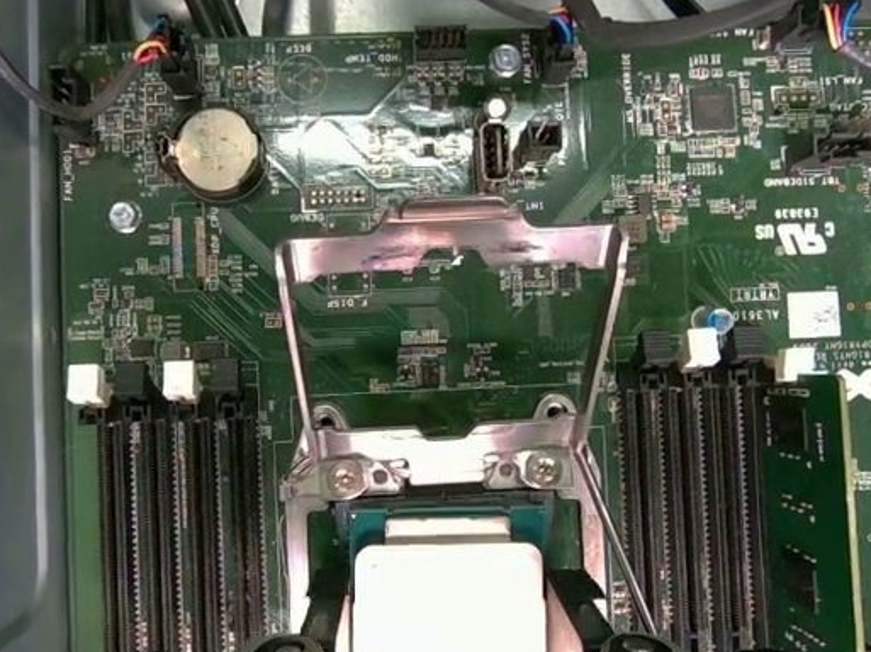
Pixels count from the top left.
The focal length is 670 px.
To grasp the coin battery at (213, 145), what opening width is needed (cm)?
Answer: 2.4 cm
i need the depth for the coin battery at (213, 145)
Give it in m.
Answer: I'd estimate 0.158 m.
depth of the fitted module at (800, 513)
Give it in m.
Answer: The depth is 0.146 m.
